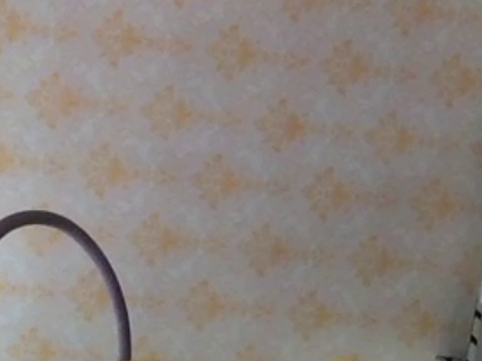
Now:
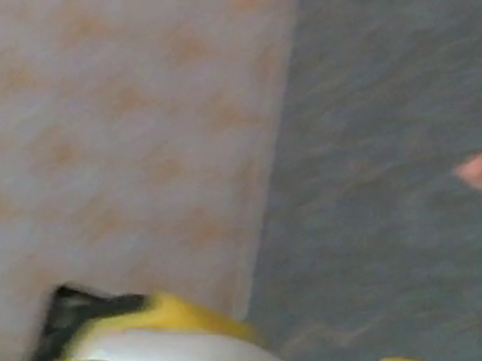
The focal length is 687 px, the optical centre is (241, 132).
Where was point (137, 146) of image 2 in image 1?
[368, 117]
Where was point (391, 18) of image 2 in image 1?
out of view
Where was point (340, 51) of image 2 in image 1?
out of view
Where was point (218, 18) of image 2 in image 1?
out of view
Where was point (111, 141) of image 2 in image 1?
[341, 112]
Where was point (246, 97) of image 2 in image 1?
out of view
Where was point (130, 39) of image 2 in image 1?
[358, 6]
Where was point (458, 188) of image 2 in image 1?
out of view
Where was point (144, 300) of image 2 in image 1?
moved
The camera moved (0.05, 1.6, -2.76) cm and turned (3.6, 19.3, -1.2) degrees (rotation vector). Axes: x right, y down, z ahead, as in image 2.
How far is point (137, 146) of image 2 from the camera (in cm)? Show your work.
In image 1: (368, 117)
Lens distortion: small
With the camera's turn undone = (368, 117) rotated by (-3.6, -19.3, 1.2) degrees = (134, 161)
Shift in y = 161 - 146 = 15 px
Pixels from centre = 161 - 132 = 29 px
Depth = (focal length * move down - pixels from centre * move ahead) / shift = (687 * 1.6 - 29 * (-2.76)) / 15 = (1099.2 - (-80.04)) / 15 = 1179.24 / 15 = 78.6 cm
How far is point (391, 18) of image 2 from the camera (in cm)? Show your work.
In image 1: out of view, so can't triangulate
Depth: about 58.1 cm
